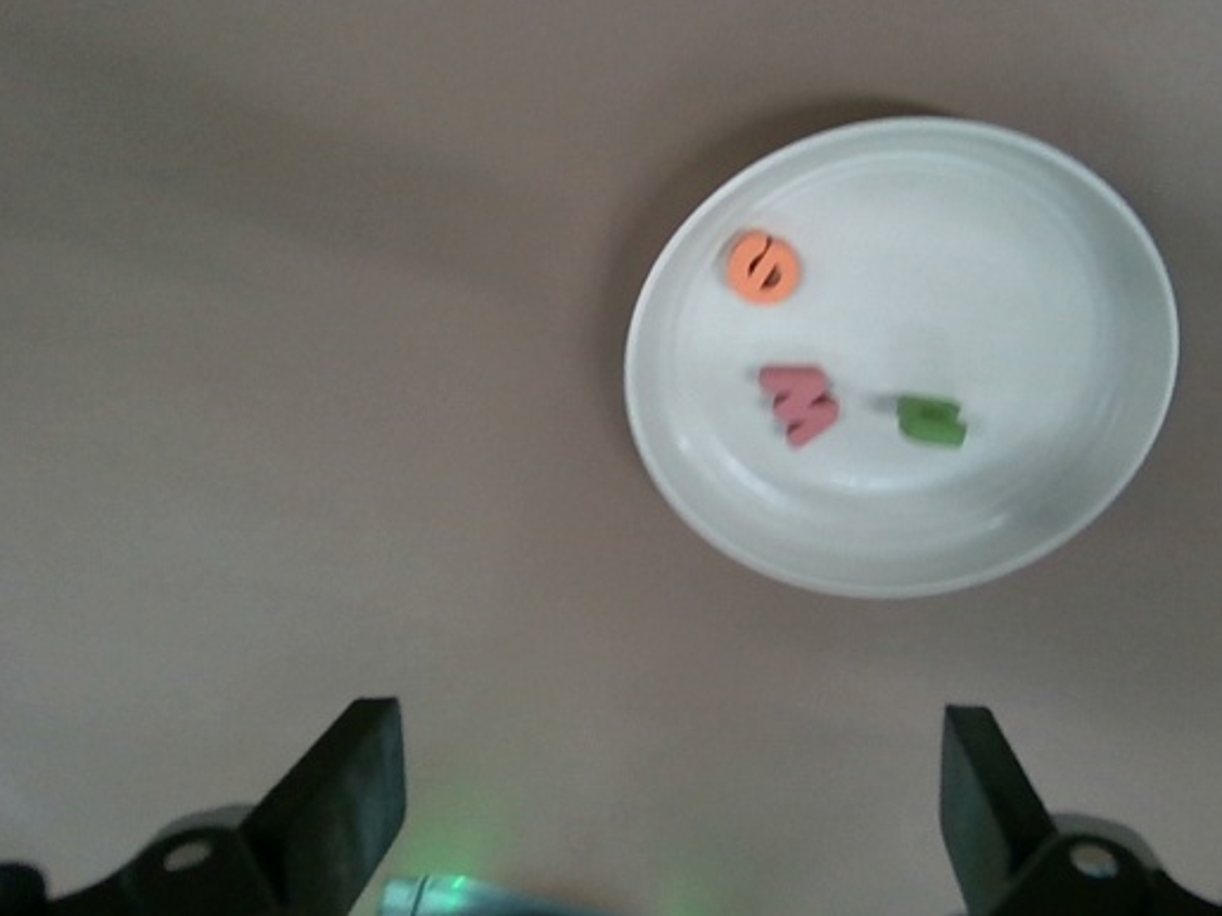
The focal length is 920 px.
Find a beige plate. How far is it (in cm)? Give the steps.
Position in the image: (1033, 266)
Edge pixels: (625, 358), (1178, 358)
Span in pixels = 1178 - 625 = 553 px
Actual span: about 19.6 cm
Distance = focal length * actual span / span in pixels = 920 * 19.6 / 553 = 32.6 cm
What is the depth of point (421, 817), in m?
0.520
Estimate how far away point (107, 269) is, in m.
0.348
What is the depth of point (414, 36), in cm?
30.0
